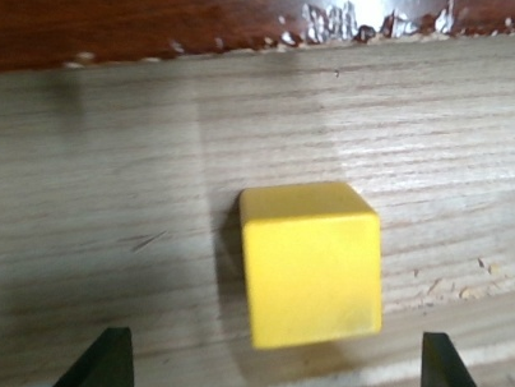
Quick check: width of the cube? about 1.9 in
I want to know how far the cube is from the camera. about 6.6 in
